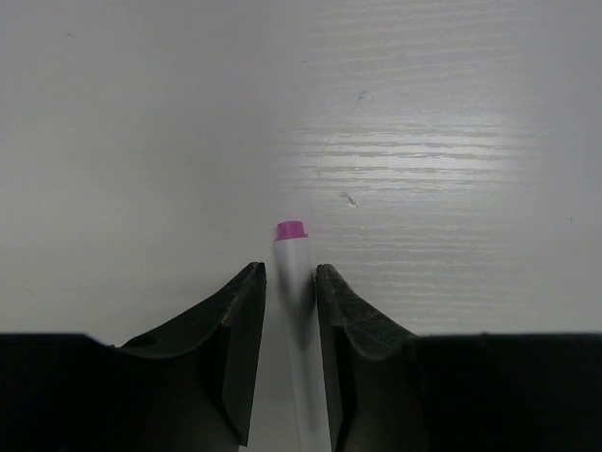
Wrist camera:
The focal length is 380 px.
For this image, determine the depth of the surface at <405, 335>. Answer: 80 millimeters.
What's the range from the camera to the table seen at <445, 108>? Answer: 148 millimeters.
Tell me if the white pen seen at <297, 320> is beyond 200 millimeters from the camera. Answer: Nope.
Depth estimate for the surface at <256, 110>, please. Answer: 152 millimeters.
Can you tell if the surface at <461, 9> is more than 90 millimeters away from the camera? Answer: Yep.
